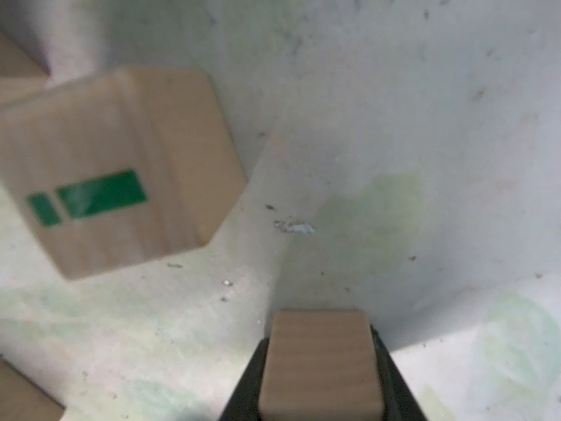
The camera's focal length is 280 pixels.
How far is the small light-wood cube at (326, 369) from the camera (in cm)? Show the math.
Real span ≈ 3.0 cm
Opposite edges: (264, 369), (377, 369)
Span in pixels = 377 - 264 = 113 px
Depth = focal length · real span / span in pixels = 280 · 3.0 / 113 = 7.4 cm
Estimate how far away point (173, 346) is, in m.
0.098
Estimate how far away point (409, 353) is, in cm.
9.8
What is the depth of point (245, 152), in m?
0.074
